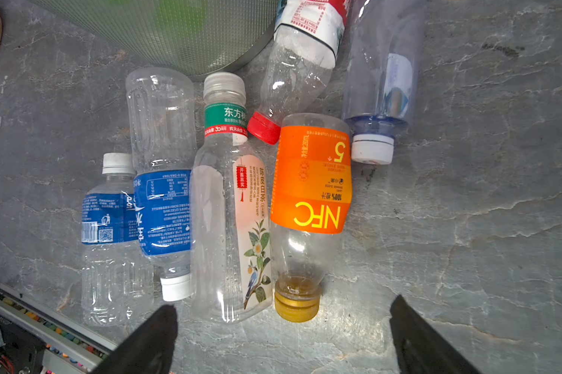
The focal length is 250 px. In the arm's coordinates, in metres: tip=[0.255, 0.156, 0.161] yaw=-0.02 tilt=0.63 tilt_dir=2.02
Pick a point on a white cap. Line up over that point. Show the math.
White cap: at (373, 148)
Going straight down, the gripper lands at: (325, 254)
Gap right in the image ≈ 0.039 m
Gap up in the image ≈ 0.078 m
Image right, in the arm's axes = (cos(yaw), sin(yaw)) = (cos(-0.02), sin(-0.02)) = (1.000, -0.020)
Image up, in the arm's axes = (-sin(yaw), cos(yaw)) = (0.020, 1.000)
Move = gap right × image right + gap up × image up = 0.039 × (1.000, -0.020) + 0.078 × (0.020, 1.000) = (0.041, 0.077) m
Target = tip + move = (0.255, 0.156) + (0.041, 0.077) = (0.296, 0.233) m
Length of the move = √(0.041² + 0.077²) = 0.087 m
Lined up before moving (within 0.02 m)? 0.087 ≥ 0.02, so no
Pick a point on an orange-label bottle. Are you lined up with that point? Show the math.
Orange-label bottle: at (313, 175)
Going straight down, the gripper lands at: (325, 254)
Gap right in the image ≈ -0.005 m
Gap up in the image ≈ 0.060 m
Image right, in the arm's axes = (cos(yaw), sin(yaw)) = (cos(-0.02), sin(-0.02)) = (1.000, -0.020)
Image up, in the arm's axes = (-sin(yaw), cos(yaw)) = (0.020, 1.000)
Move = gap right × image right + gap up × image up = -0.005 × (1.000, -0.020) + 0.060 × (0.020, 1.000) = (-0.004, 0.060) m
Target = tip + move = (0.255, 0.156) + (-0.004, 0.060) = (0.251, 0.216) m
Length of the move = √((-0.004)² + 0.060²) = 0.060 m
Lined up (within 0.02 m)? 0.060 ≥ 0.02, so no
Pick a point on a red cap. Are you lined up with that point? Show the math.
Red cap: at (261, 126)
Going straight down, the gripper lands at: (325, 254)
Gap right in the image ≈ -0.056 m
Gap up in the image ≈ 0.104 m
Image right, in the arm's axes = (cos(yaw), sin(yaw)) = (cos(-0.02), sin(-0.02)) = (1.000, -0.020)
Image up, in the arm's axes = (-sin(yaw), cos(yaw)) = (0.020, 1.000)
Move = gap right × image right + gap up × image up = -0.056 × (1.000, -0.020) + 0.104 × (0.020, 1.000) = (-0.054, 0.105) m
Target = tip + move = (0.255, 0.156) + (-0.054, 0.105) = (0.201, 0.261) m
Length of the move = √((-0.054)² + 0.105²) = 0.118 m
Lined up (within 0.02 m)? 0.118 ≥ 0.02, so no
